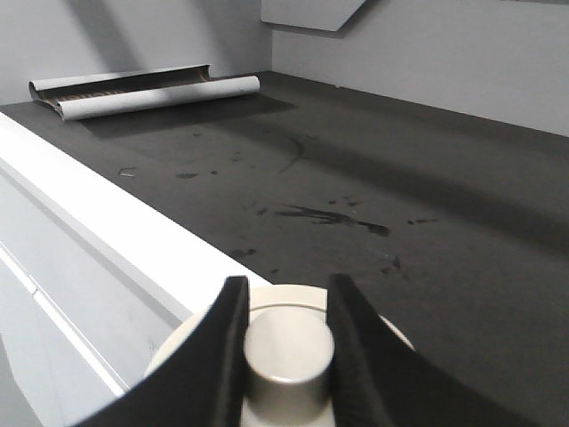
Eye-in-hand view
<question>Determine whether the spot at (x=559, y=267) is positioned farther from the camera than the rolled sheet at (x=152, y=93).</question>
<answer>no</answer>
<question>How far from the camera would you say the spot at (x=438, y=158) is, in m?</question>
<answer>0.684</answer>
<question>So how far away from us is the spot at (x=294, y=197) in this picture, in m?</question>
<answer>0.533</answer>
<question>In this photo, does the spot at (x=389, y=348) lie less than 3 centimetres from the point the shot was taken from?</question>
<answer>no</answer>
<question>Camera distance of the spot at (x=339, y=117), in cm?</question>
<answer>86.8</answer>
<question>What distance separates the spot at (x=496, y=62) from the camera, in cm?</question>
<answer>87.0</answer>
